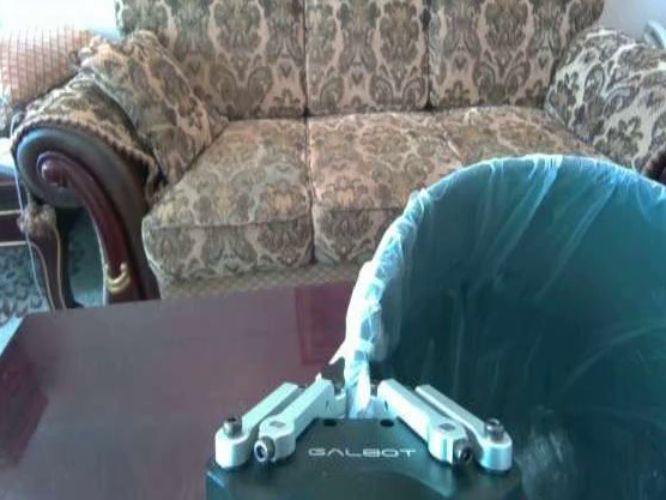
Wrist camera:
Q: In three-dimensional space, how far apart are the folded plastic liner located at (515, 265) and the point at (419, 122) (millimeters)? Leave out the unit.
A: 1381
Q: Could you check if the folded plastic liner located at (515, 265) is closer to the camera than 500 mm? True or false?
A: True
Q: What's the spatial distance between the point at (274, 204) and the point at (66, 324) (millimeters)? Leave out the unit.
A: 610
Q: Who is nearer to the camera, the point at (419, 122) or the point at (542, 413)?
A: point at (542, 413)
